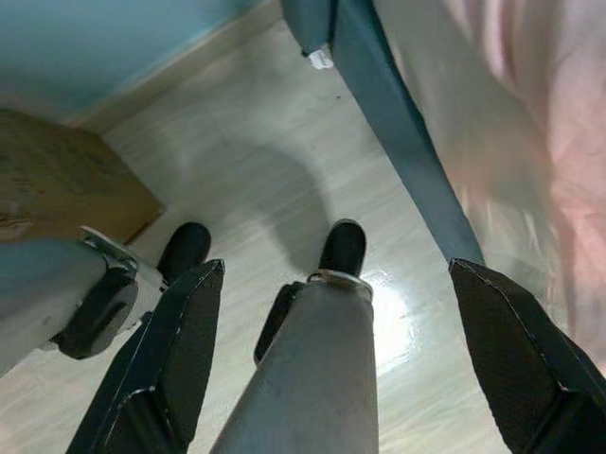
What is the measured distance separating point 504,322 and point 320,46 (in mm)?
590

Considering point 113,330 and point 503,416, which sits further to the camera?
point 113,330

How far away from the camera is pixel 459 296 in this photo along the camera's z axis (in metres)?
0.106

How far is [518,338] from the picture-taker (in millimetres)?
77

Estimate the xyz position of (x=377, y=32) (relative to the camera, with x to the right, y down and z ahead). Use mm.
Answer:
(80, -207, 424)

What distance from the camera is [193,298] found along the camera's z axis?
0.086 m

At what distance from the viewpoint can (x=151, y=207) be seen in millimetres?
652

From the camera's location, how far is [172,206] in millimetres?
658

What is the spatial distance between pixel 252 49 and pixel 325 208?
0.293m

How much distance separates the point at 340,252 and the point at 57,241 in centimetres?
41.2

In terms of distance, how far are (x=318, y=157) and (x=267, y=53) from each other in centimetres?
20.0

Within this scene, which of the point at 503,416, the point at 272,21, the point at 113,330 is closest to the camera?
the point at 503,416

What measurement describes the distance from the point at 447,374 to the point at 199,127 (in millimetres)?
610

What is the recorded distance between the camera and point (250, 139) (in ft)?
2.143

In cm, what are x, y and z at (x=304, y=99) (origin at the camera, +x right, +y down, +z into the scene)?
(0.0, -20.4, 65.1)

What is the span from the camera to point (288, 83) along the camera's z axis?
2.138 ft

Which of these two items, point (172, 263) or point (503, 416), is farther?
point (172, 263)

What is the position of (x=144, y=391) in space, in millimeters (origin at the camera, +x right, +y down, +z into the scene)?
(-27, 29, 64)

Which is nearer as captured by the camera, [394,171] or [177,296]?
[177,296]

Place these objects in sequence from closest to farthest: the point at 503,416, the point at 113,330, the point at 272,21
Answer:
the point at 503,416 → the point at 113,330 → the point at 272,21

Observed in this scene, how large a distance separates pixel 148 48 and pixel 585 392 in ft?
2.050

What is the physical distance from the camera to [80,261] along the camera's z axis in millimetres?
299

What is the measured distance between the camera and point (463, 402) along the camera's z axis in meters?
0.677
